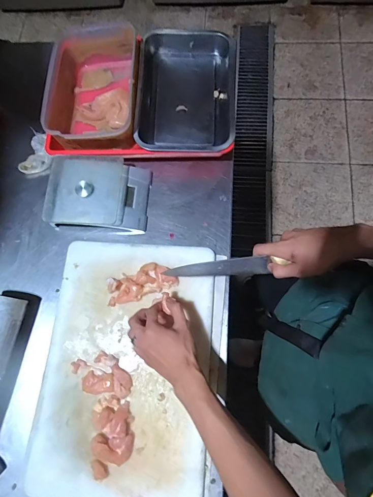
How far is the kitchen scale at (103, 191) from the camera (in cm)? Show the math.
Opposite edges: (45, 195), (149, 195)
Actual size ≈ 21.6 cm
Size in the image = 149 - 45 = 104 px
Focal length ≈ 290 px
Depth = focal length · actual size / size in the image = 290 · 21.6 / 104 = 60.2 cm
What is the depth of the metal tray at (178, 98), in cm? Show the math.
Opposite edges: (185, 31), (185, 152)
Actual size ≈ 26.7 cm
Size in the image = 152 - 31 = 121 px
Depth = focal length · actual size / size in the image = 290 · 26.7 / 121 = 64.0 cm
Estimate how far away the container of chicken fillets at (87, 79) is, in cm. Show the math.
Opposite edges: (91, 26), (91, 149)
Actual size ≈ 27.4 cm
Size in the image = 149 - 26 = 123 px
Depth = focal length · actual size / size in the image = 290 · 27.4 / 123 = 64.6 cm
